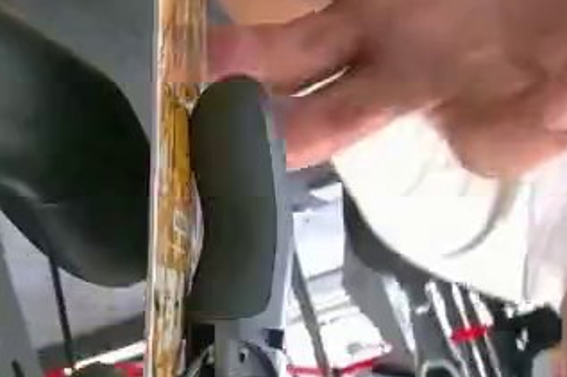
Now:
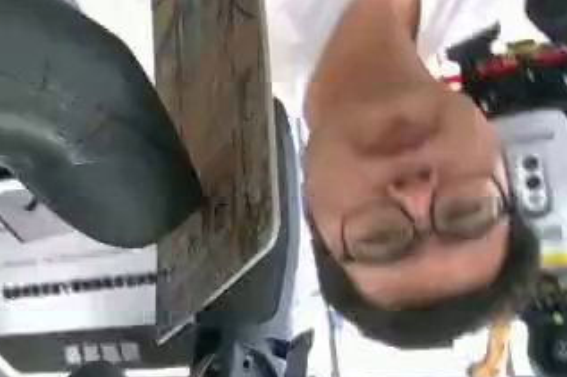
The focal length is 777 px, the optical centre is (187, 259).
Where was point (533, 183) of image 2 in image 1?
out of view
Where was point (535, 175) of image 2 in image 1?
out of view
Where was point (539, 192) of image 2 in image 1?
out of view
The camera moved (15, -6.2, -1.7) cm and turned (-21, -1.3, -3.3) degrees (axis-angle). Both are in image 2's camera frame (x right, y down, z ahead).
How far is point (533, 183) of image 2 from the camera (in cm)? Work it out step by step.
Match in image 1: out of view, so can't triangulate
Estimated depth ≈ 161.3 cm
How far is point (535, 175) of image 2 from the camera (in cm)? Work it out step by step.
Match in image 1: out of view, so can't triangulate
Estimated depth ≈ 161.1 cm
